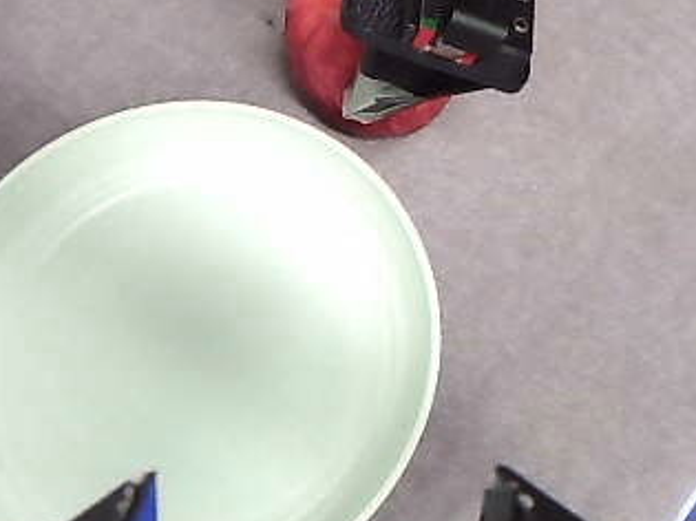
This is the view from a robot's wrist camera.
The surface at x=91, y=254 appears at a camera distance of 409 mm.
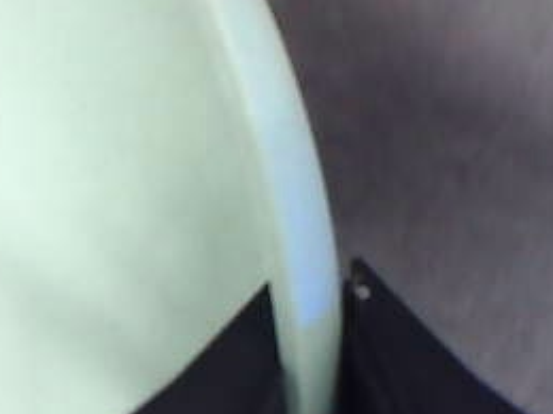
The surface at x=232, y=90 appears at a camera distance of 99 mm.
